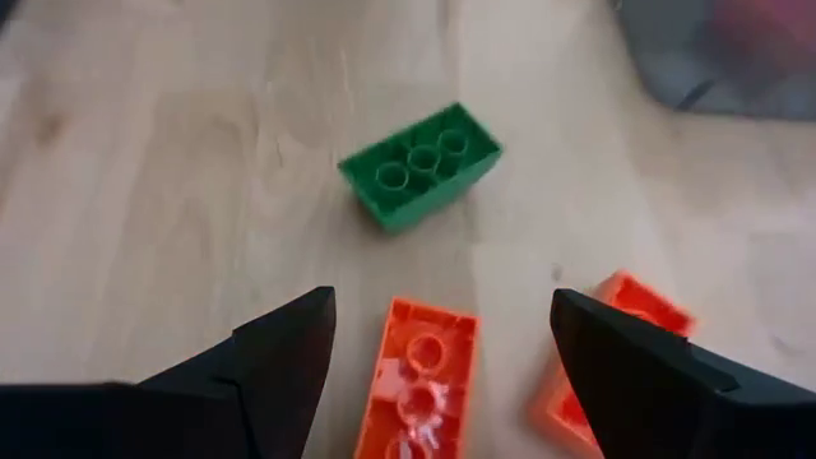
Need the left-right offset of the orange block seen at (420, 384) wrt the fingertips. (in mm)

7 mm left.

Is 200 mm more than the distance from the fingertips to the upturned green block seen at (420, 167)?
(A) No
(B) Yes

B

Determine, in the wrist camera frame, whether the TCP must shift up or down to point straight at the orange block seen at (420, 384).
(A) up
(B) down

B

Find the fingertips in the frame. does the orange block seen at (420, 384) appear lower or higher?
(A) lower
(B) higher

A

